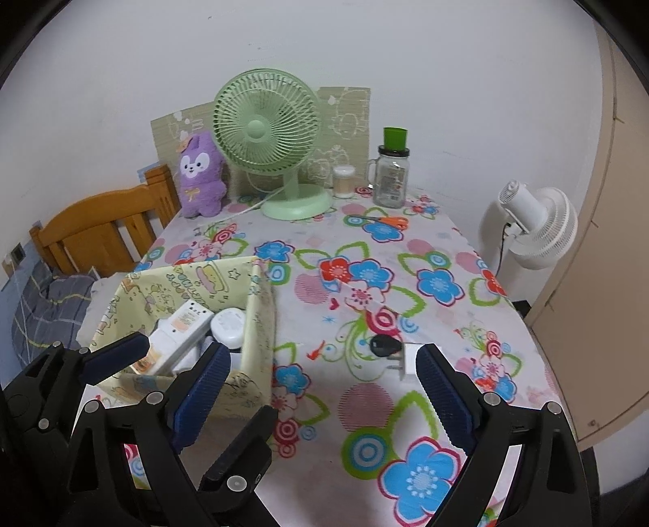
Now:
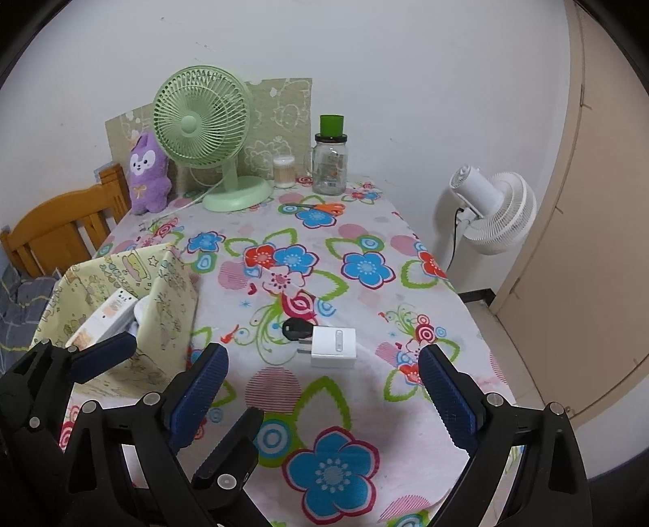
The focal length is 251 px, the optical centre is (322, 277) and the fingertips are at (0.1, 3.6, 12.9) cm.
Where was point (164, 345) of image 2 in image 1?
[261, 367]
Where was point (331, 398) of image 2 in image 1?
[420, 411]
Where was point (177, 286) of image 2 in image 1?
[266, 303]
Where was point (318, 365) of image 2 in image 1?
[407, 381]
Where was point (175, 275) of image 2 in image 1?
[264, 291]
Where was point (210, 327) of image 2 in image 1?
[294, 343]
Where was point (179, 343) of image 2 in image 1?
[269, 362]
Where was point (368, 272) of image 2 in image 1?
[440, 289]
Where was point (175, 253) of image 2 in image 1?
[262, 268]
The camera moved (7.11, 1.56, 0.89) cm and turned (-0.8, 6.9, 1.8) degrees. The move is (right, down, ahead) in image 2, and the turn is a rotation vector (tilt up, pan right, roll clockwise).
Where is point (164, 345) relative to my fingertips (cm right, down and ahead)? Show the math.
Same point in image 1: (261, 367)
Lens distortion: too large to triangulate
Estimated depth: about 19.2 cm
Right of the camera: about -14.7 cm
Down from the camera: about 6.3 cm
Offset = (right, down, depth) - fingertips = (-14.7, 6.3, 19.2) - (0.1, 3.6, 12.9) = (-14.8, 2.7, 6.3) cm
Would the fingertips close on that exact spot? no
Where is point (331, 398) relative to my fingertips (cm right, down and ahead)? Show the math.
Same point in image 1: (420, 411)
Lens distortion: too large to triangulate
Estimated depth: about 22.6 cm
Right of the camera: about 0.9 cm
Down from the camera: about 11.9 cm
Offset = (right, down, depth) - fingertips = (0.9, 11.9, 22.6) - (0.1, 3.6, 12.9) = (0.8, 8.3, 9.7) cm
Would the fingertips close on that exact spot? no
